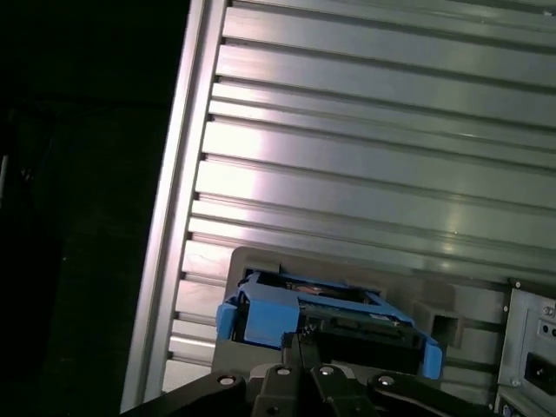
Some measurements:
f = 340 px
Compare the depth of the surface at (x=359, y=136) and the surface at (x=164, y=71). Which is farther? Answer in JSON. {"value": "surface at (x=164, y=71)"}
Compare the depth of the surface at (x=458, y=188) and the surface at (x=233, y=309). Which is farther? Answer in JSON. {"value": "surface at (x=458, y=188)"}
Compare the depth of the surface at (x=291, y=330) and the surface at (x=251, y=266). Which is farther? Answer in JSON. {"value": "surface at (x=251, y=266)"}
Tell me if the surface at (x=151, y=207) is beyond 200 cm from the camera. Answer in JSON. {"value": false}
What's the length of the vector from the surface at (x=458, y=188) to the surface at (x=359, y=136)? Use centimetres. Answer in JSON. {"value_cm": 10.9}
